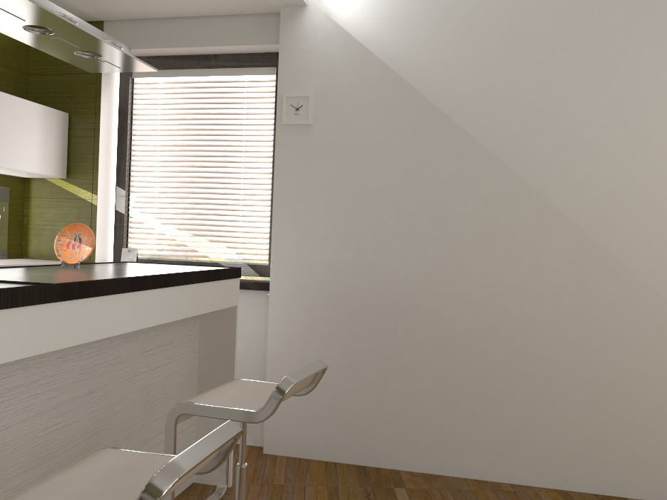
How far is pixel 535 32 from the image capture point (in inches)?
134

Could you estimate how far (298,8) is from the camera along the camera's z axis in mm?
3698

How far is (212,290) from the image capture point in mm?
2907

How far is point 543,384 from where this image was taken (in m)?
3.41

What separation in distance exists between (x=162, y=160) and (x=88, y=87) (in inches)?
26.1

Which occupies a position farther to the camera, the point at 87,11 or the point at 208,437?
the point at 87,11

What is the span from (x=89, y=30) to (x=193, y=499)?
2.18m

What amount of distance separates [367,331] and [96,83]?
2.40 meters

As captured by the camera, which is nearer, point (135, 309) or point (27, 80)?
point (135, 309)

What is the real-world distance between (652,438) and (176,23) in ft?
12.0

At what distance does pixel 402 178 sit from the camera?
3569 millimetres

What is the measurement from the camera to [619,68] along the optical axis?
10.9 ft

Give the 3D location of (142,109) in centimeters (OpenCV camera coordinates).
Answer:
(-130, -96, 426)

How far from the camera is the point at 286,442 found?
373 cm

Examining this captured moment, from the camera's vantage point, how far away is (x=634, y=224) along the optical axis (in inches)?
130

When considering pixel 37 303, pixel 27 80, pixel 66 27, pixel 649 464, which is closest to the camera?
pixel 37 303

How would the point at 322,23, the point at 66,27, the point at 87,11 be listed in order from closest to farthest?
1. the point at 66,27
2. the point at 322,23
3. the point at 87,11

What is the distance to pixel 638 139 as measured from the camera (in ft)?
10.8

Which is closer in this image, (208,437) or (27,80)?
(208,437)

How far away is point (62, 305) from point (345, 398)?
212 cm

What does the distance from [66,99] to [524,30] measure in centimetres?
292

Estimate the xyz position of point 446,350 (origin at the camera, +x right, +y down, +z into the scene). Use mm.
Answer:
(630, 564, 3519)

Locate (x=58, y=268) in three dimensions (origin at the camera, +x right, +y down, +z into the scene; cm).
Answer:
(-115, 8, 263)
